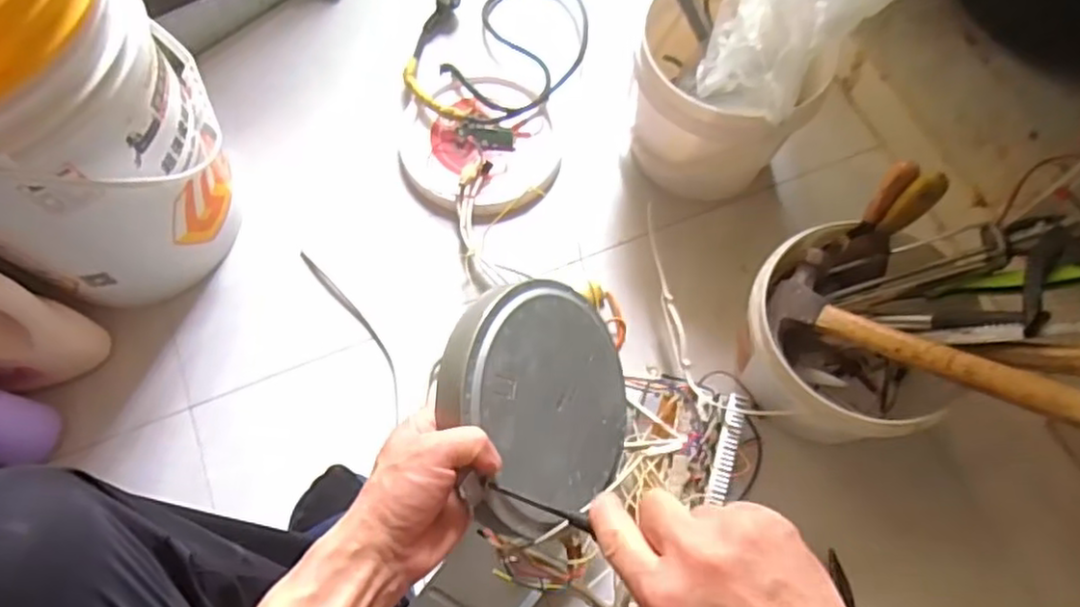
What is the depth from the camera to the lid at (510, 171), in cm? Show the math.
Edge pixels: (397, 149), (563, 149)
True size parallel to the image plane ≈ 22.6 cm
Apparent size = 563 - 397 = 166 px
Focal length ≈ 690 px
Depth = focal length × true size / apparent size = 690 × 22.6 / 166 = 93.9 cm
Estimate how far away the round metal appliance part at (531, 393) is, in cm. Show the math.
Edge pixels: (531, 279), (531, 539)
True size parallel to the image plane ≈ 20.1 cm
Apparent size = 539 - 279 = 260 px
Depth = focal length × true size / apparent size = 690 × 20.1 / 260 = 53.3 cm
